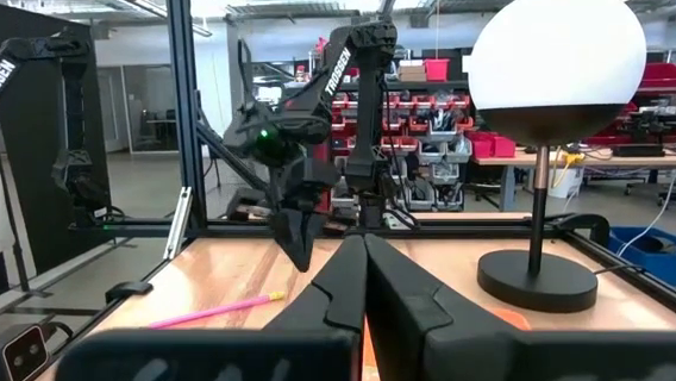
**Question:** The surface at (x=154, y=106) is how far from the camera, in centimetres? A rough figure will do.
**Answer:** Approximately 486cm.

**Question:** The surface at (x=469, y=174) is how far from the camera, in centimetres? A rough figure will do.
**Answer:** Approximately 289cm.

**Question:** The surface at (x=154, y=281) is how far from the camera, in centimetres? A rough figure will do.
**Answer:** Approximately 59cm.

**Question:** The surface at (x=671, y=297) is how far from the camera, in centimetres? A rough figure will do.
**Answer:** Approximately 52cm.

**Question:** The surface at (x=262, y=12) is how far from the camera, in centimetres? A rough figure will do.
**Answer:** Approximately 475cm.

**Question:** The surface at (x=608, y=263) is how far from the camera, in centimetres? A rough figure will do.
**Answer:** Approximately 63cm.

